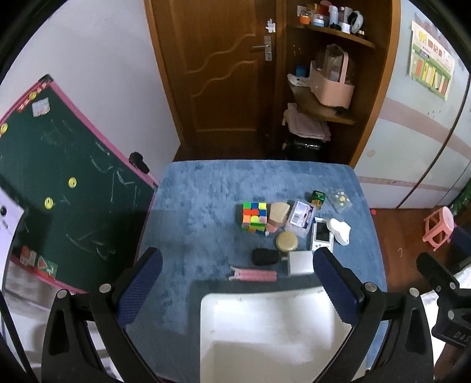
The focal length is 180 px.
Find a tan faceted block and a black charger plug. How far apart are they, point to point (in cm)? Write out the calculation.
Tan faceted block: pixel (278, 213), depth ~ 42.0 cm
Black charger plug: pixel (265, 257), depth ~ 38.1 cm
Offset across the image ~ 10.1 cm
Depth offset = 42.0 - 38.1 = 3.9 cm
Distance = sqrt(offset across the image**2 + depth offset**2) = sqrt(10.1**2 + 3.9**2) = 10.8 cm
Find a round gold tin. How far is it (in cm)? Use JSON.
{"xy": [286, 241], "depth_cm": 40.4}
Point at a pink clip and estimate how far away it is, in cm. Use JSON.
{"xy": [253, 276], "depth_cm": 35.7}
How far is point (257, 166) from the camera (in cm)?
56.6
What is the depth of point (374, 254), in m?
0.362
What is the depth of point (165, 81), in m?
1.085
